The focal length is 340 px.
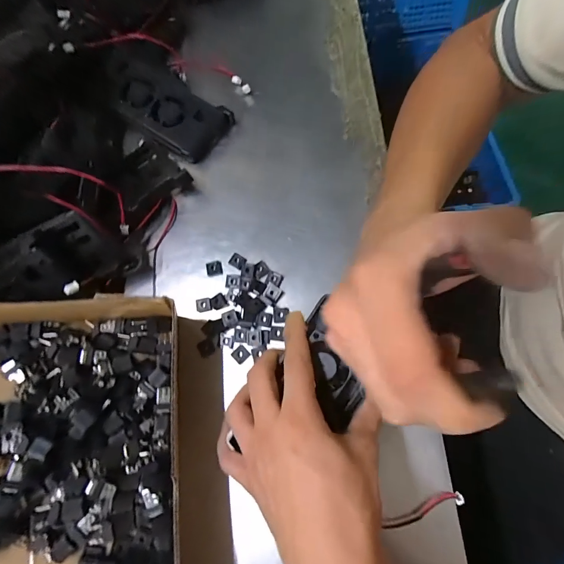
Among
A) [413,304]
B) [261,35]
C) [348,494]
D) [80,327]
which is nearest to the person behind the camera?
[413,304]

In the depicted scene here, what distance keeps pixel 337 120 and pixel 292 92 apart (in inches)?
2.37

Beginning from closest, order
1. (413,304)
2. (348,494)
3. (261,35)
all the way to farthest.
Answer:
(413,304), (348,494), (261,35)

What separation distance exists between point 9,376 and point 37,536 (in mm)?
116

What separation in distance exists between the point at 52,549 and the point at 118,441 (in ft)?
0.262

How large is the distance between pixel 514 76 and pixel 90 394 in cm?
40.0

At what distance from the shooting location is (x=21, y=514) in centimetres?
23.9

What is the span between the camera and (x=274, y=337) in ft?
0.962

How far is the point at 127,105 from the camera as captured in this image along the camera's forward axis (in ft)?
1.150

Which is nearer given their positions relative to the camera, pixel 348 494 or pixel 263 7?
pixel 348 494

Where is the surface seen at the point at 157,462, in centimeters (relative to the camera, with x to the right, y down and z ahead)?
(-9.1, 13.2, 24.6)

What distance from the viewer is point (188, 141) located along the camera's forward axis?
13.64 inches

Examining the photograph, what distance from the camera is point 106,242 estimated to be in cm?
31.3

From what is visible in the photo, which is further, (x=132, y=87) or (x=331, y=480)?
(x=132, y=87)

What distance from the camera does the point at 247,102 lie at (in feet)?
1.250

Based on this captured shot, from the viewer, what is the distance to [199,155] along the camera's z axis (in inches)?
13.83

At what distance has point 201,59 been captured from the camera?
398 millimetres

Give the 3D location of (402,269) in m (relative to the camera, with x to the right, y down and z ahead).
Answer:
(0.047, -0.005, 0.132)

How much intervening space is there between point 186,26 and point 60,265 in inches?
12.44

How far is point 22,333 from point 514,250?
1.089 feet

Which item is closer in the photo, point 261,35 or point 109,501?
point 109,501

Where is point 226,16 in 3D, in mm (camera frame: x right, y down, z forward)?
(-66, -316, 399)

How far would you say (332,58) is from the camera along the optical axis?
1.206 ft
